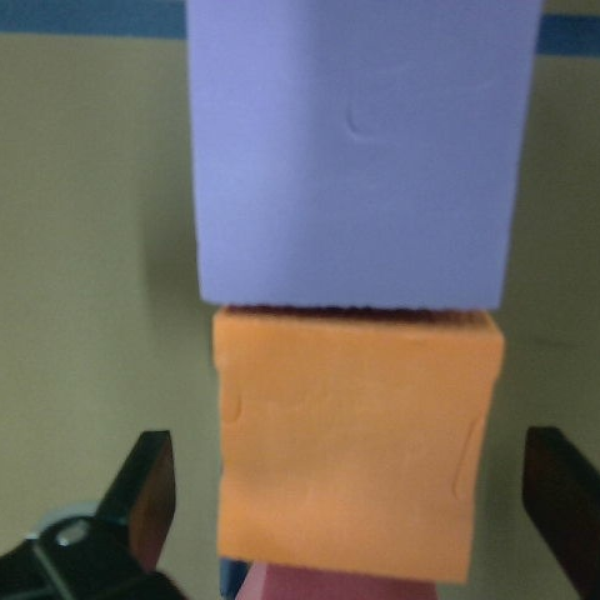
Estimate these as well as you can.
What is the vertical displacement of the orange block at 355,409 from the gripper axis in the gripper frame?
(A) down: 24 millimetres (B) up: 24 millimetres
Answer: B
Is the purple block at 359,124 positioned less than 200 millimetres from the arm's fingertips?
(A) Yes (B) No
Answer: A
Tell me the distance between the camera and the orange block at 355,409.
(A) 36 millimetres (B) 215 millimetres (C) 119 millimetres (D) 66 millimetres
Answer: C
